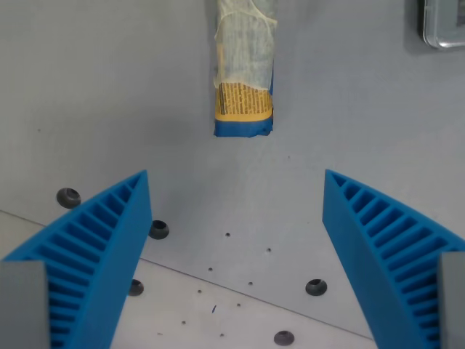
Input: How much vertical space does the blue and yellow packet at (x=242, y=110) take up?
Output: 1.0 inches
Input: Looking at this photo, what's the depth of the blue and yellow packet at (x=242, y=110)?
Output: 10.9 inches
